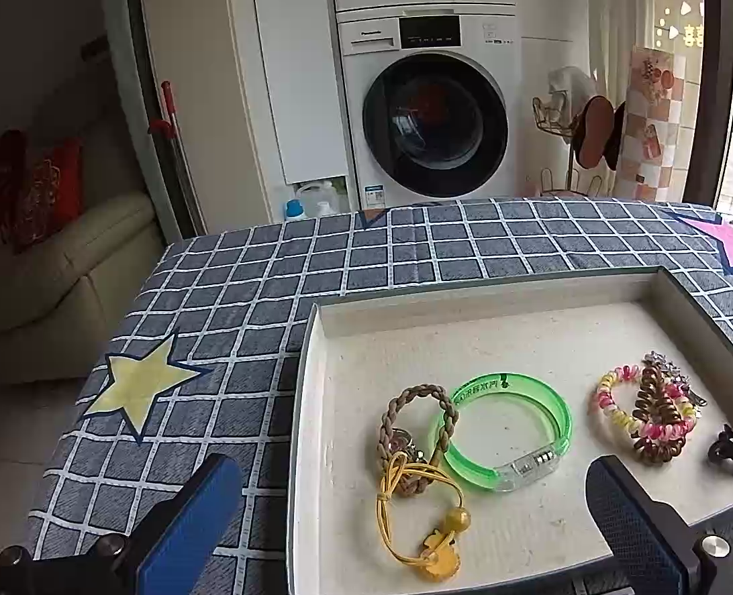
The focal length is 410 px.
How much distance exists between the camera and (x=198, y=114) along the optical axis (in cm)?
100.6

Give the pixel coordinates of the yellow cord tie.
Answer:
(419, 516)

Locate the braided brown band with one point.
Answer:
[408, 416]

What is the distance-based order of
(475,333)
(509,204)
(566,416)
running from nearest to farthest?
1. (566,416)
2. (475,333)
3. (509,204)

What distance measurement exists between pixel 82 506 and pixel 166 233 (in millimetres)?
1204

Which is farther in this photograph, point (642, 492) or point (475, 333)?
point (475, 333)

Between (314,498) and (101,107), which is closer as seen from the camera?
(314,498)

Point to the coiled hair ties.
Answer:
(646, 416)

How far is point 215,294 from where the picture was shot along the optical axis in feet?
1.341

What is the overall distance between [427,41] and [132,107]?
935mm

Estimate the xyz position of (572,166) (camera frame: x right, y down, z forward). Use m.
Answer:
(0.711, -0.485, 1.290)

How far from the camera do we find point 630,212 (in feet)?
1.438

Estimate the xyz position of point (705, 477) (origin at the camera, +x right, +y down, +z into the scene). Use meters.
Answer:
(0.195, 0.101, 0.163)

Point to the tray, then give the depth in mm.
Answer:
(301, 416), 226 mm

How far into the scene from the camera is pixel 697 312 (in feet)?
0.786

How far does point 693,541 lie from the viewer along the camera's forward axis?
0.171 feet

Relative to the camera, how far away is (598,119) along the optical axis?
101.6 centimetres

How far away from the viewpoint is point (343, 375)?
0.284 m

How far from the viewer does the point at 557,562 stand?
153 mm

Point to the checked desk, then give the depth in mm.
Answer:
[248,276], 427 mm

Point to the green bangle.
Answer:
(509, 428)

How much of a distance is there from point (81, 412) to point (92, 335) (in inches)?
32.08

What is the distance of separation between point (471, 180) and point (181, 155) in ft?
2.888
